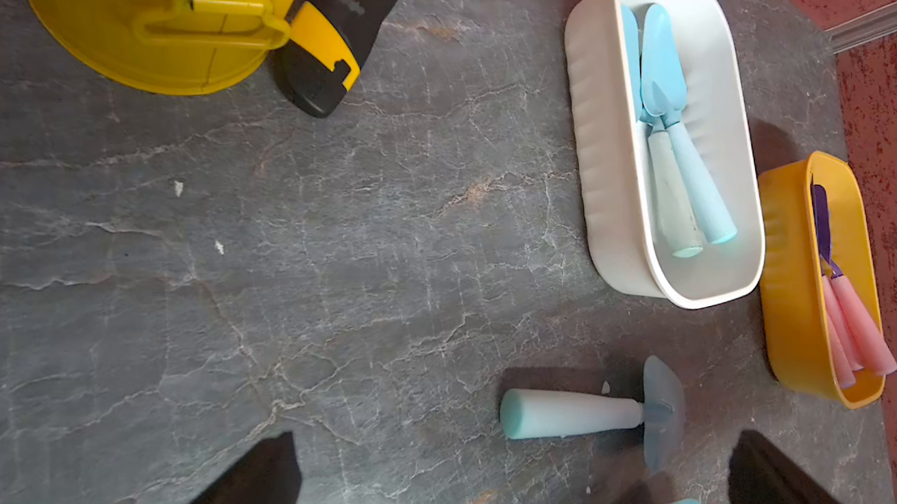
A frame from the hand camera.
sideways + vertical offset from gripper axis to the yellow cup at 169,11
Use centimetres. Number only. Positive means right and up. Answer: (-9.8, 7.2)
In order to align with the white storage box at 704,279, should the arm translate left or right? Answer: right
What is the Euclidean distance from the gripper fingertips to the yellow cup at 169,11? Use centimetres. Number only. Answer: 14.5
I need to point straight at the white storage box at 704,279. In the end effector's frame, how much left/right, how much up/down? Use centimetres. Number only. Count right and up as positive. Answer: (15.6, -13.6)
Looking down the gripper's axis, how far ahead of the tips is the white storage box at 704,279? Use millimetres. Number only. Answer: 239
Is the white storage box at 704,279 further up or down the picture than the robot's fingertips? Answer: up
